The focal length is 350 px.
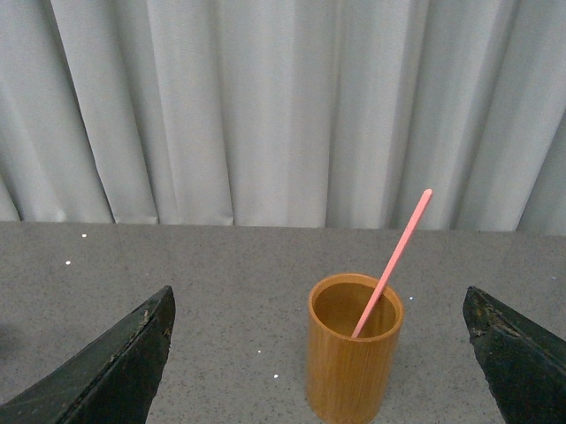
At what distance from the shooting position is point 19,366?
40.1 centimetres

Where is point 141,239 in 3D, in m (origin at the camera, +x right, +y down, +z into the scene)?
(-0.246, 0.041, 0.611)

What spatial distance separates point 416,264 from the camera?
21.94 inches

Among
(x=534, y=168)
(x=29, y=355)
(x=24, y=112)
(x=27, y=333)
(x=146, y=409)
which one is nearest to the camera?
(x=146, y=409)

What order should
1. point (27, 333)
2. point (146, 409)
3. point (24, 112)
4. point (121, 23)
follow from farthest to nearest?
1. point (24, 112)
2. point (121, 23)
3. point (27, 333)
4. point (146, 409)

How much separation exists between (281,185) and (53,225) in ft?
1.417

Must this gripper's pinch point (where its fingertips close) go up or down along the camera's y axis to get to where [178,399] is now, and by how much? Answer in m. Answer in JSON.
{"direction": "down", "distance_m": 0.170}

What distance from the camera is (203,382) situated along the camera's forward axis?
382mm

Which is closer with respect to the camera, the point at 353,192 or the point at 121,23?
the point at 121,23

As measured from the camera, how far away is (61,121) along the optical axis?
0.555 meters

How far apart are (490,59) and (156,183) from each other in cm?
57.2

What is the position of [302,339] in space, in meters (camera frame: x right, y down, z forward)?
(0.024, 0.152, 0.432)

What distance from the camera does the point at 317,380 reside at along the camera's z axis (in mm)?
328

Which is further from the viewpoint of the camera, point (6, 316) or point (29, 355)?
point (6, 316)

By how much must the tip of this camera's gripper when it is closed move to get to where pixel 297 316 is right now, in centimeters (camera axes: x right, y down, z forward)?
(1.1, 11.0, 36.3)

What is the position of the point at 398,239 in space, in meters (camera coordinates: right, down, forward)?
(0.201, 0.041, 0.615)

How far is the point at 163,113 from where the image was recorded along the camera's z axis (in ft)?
1.761

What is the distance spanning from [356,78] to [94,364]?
1.824 ft

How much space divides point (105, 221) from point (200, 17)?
0.403m

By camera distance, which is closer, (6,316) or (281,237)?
(6,316)

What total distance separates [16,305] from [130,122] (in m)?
0.311

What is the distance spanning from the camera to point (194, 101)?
0.527 meters

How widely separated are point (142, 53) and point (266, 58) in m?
0.188

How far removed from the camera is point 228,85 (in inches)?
21.57

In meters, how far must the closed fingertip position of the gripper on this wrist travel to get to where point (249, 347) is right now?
0.352

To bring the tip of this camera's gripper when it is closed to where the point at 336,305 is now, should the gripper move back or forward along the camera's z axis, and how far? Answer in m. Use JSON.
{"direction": "forward", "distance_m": 0.247}

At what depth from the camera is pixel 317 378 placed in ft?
1.071
